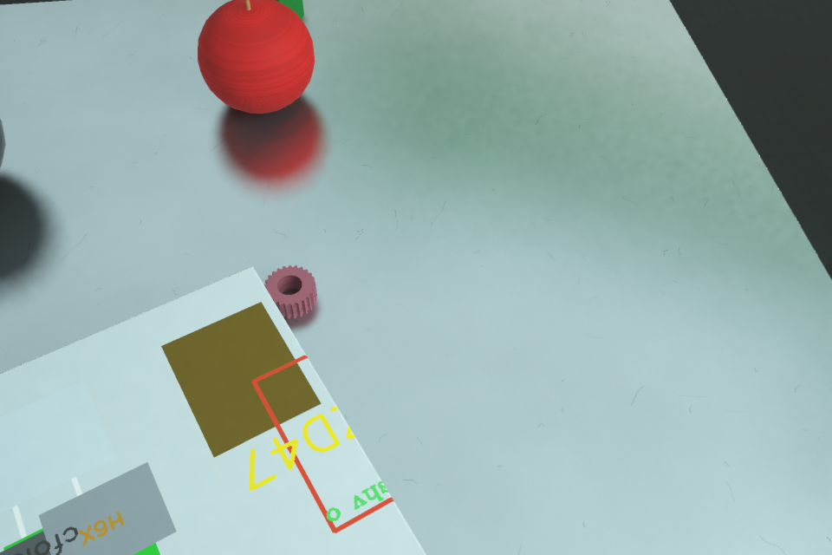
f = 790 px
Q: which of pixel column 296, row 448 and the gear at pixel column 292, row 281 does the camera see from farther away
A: gear at pixel column 292, row 281
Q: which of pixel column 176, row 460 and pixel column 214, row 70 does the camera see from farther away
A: pixel column 214, row 70
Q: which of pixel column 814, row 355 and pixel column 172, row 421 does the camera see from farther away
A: pixel column 814, row 355
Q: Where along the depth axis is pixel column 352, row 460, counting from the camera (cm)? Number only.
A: 27
